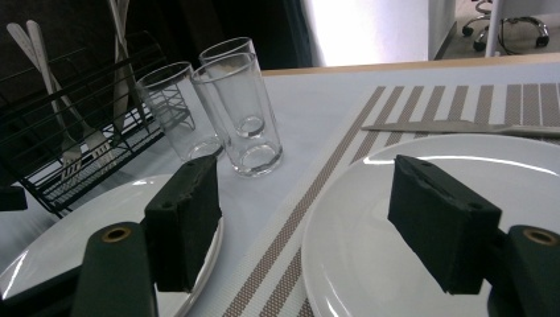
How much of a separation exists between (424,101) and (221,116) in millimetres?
225

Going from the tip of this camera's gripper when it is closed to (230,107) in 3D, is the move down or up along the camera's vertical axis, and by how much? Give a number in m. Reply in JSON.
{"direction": "up", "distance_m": 0.052}

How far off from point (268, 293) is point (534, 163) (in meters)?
0.206

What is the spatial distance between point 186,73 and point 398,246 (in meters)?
0.244

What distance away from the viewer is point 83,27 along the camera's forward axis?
1.058m

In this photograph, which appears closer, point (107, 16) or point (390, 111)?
point (390, 111)

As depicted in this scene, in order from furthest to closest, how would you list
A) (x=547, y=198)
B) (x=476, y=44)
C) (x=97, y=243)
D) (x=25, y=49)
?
(x=476, y=44), (x=25, y=49), (x=547, y=198), (x=97, y=243)

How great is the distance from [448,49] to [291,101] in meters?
1.938

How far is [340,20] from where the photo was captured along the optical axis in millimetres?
1753

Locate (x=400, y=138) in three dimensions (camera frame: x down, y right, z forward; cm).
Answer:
(-2.0, 11.9, 27.8)

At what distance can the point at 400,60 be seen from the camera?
171.1 centimetres

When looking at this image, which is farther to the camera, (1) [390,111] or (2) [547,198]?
(1) [390,111]

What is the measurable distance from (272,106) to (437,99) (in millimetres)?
214

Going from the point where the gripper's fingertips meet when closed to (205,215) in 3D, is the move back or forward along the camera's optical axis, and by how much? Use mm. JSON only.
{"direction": "back", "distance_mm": 25}

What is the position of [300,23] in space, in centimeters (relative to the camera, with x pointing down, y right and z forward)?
(-88.4, 14.4, 187.1)

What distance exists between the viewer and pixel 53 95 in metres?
0.276

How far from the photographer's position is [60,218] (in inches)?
12.21

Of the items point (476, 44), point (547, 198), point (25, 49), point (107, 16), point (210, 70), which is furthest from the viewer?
point (476, 44)

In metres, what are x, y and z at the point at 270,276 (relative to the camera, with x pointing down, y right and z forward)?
(0.083, -0.006, 0.200)

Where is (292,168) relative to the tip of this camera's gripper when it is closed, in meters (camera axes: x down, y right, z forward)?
(0.002, 0.005, 0.177)

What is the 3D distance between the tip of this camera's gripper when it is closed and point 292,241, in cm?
11.9

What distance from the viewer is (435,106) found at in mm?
305

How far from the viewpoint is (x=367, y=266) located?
0.182m

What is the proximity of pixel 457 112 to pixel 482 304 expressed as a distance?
7.93 inches

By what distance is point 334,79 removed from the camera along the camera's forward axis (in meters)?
0.435

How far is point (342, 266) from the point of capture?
183 millimetres

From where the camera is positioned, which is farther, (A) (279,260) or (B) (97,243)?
(A) (279,260)
